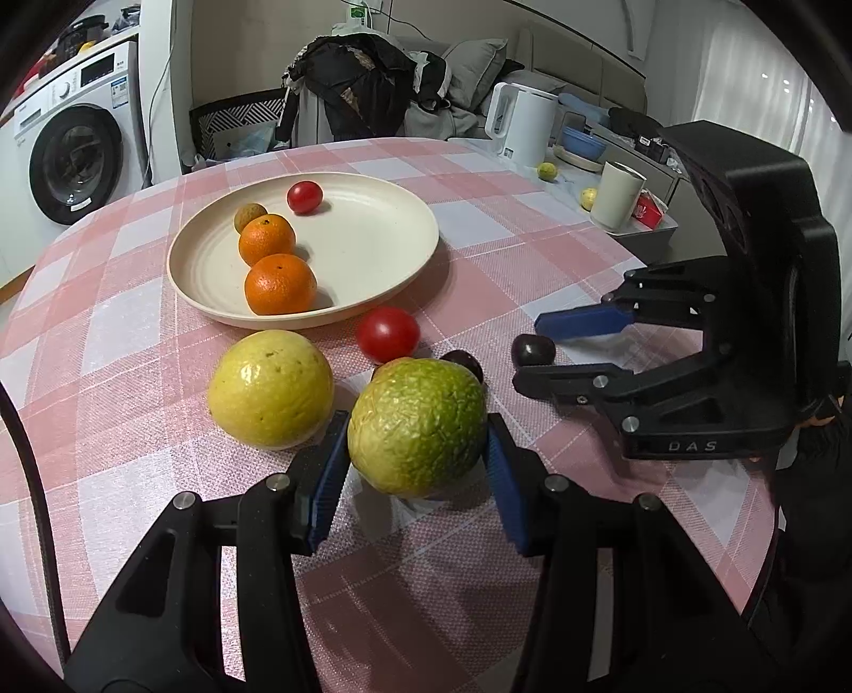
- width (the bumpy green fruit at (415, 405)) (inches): 2
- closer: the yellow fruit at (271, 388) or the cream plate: yellow fruit
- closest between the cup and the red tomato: red tomato
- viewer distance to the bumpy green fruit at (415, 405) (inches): 4
